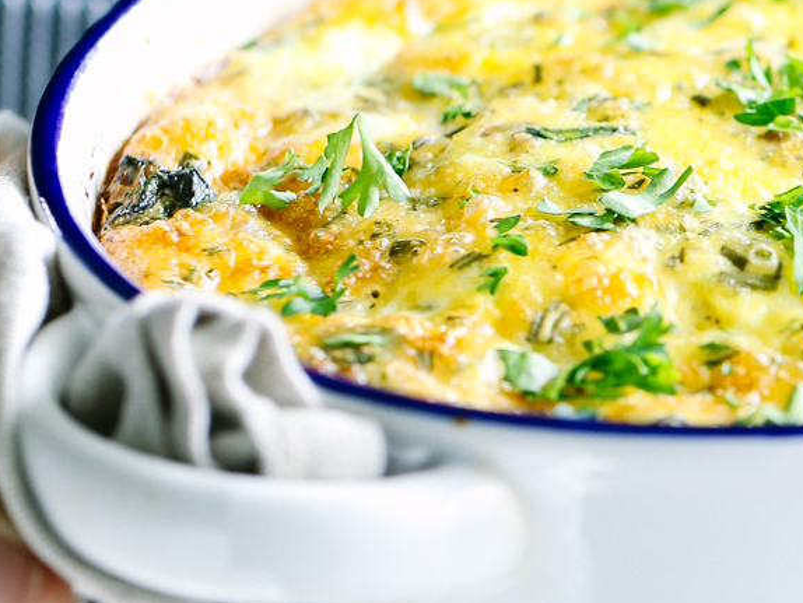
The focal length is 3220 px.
Query: camera to the dish handle distance pls
(in inches) Roughly is fine. Don't use digits.
Result: twenty-one inches
